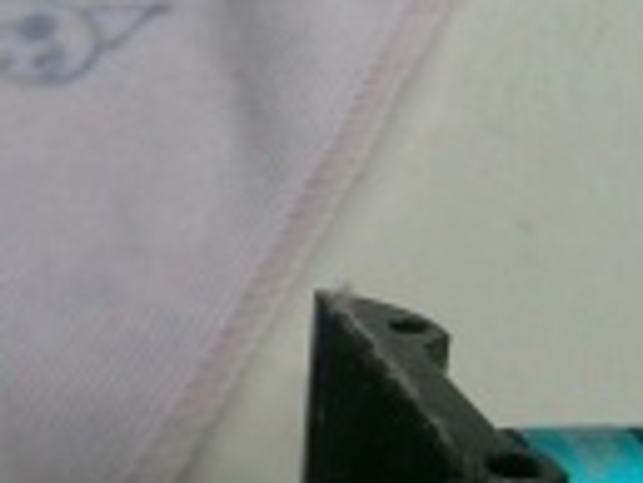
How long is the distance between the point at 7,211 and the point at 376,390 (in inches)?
2.58

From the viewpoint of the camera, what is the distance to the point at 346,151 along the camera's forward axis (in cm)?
15.0

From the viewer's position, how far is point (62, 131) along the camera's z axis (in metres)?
0.144

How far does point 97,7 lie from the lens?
0.160 m

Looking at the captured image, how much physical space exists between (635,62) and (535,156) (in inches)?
0.99

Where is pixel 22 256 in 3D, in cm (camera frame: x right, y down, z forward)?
(-3.7, 0.2, 13.0)

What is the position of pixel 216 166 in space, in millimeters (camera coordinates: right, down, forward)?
(-14, -10, 145)

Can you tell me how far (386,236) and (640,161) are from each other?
3.7 centimetres

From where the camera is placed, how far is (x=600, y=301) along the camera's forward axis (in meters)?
0.142

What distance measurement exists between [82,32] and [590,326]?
7.9 cm

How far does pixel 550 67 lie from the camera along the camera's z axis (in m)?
0.167

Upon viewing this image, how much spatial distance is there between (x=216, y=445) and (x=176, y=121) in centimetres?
4.9

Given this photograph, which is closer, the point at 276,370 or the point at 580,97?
the point at 276,370

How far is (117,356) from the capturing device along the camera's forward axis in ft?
0.407

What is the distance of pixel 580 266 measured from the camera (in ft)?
0.476

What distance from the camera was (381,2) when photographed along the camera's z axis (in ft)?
0.557

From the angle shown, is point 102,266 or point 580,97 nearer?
point 102,266

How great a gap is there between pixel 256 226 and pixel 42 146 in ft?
0.100

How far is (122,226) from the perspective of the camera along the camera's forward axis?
5.35 inches

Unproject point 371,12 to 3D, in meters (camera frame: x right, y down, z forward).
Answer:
(0.006, -0.033, 0.168)
